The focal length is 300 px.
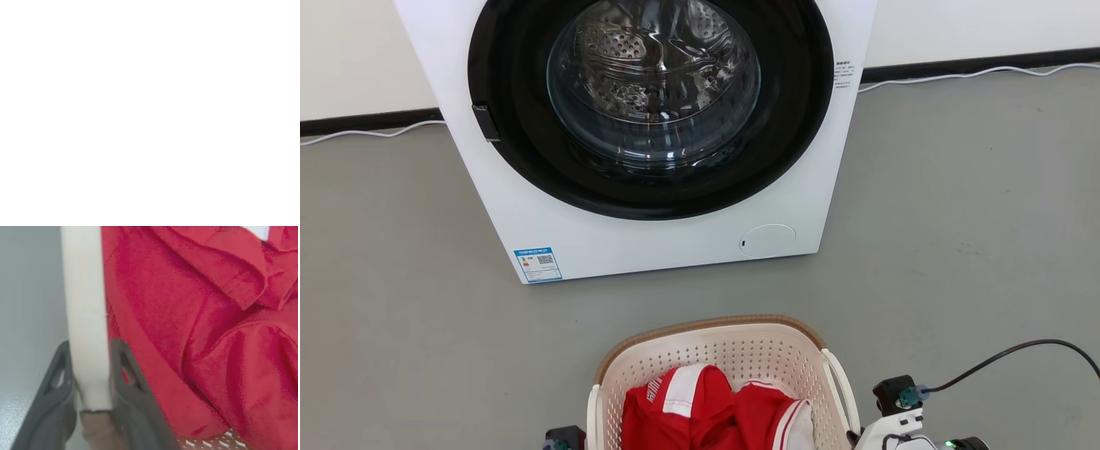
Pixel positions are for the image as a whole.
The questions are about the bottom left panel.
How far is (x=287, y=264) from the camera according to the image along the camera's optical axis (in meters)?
0.174

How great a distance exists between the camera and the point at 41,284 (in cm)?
20.6

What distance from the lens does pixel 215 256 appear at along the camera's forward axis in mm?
174

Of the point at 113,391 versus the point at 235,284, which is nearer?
the point at 113,391

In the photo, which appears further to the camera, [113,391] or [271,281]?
[271,281]

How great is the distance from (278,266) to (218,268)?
31 mm

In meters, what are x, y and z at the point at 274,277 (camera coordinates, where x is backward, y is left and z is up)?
(-0.173, -0.067, 0.034)

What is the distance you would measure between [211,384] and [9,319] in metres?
0.140

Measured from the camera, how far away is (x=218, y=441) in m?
0.195

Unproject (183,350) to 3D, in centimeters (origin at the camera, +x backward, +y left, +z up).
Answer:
(-18.8, -2.0, -0.7)

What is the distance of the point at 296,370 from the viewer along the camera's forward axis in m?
0.178

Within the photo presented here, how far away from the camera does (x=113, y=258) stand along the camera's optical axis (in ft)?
0.607

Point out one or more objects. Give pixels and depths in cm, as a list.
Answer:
- crumpled red garment (240,300): 17.7 cm

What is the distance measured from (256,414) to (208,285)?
2.99 inches

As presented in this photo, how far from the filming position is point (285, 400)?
177 millimetres

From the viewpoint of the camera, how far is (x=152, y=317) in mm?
186

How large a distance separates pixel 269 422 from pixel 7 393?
0.526ft
